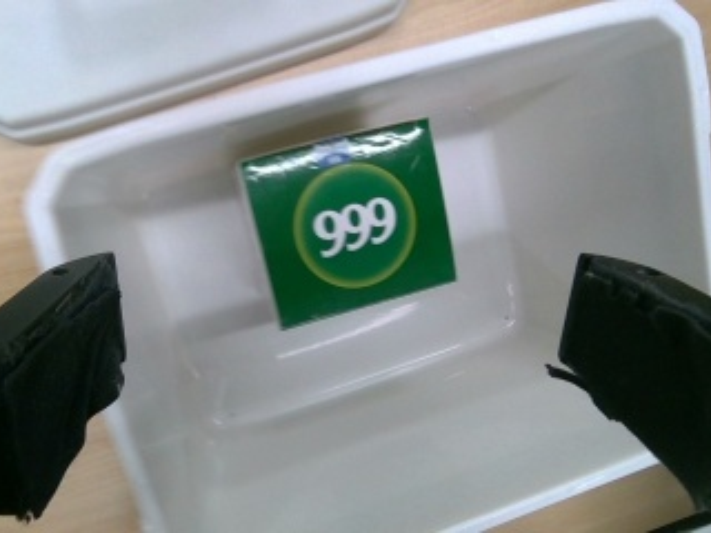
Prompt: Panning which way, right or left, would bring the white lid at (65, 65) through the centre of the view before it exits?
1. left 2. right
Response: 1

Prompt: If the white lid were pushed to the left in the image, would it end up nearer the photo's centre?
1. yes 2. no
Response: 2

